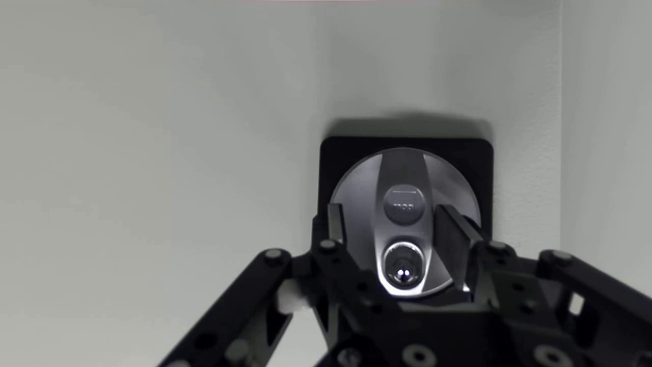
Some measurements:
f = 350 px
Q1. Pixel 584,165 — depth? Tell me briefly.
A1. I'd estimate 19.8 cm.

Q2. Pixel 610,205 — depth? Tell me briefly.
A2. I'd estimate 19.6 cm.

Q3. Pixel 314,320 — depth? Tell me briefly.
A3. I'd estimate 21.1 cm.

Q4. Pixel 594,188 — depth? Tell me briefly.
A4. I'd estimate 19.7 cm.

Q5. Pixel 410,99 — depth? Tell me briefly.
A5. I'd estimate 19.5 cm.

